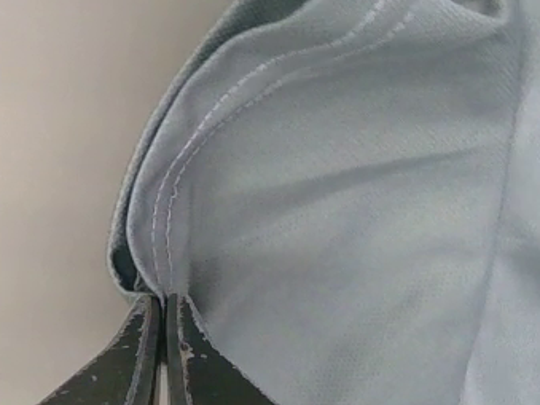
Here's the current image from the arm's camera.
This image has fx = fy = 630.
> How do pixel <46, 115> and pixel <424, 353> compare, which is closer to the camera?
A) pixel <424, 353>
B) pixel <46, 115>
B
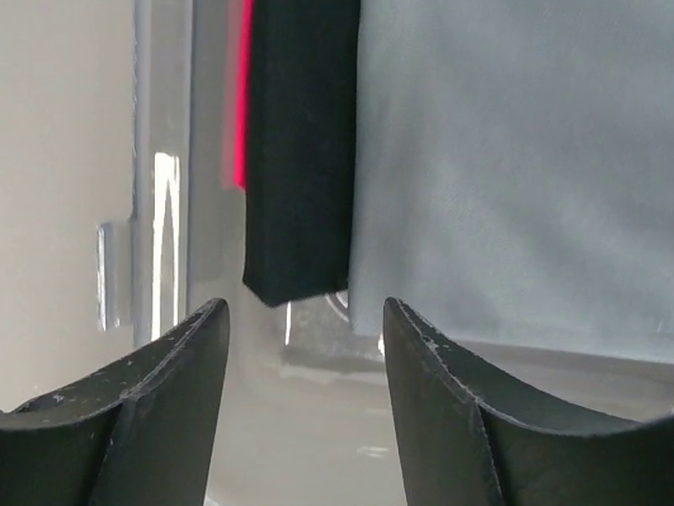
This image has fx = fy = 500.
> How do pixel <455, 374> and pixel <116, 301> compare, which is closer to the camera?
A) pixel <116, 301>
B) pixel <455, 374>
B
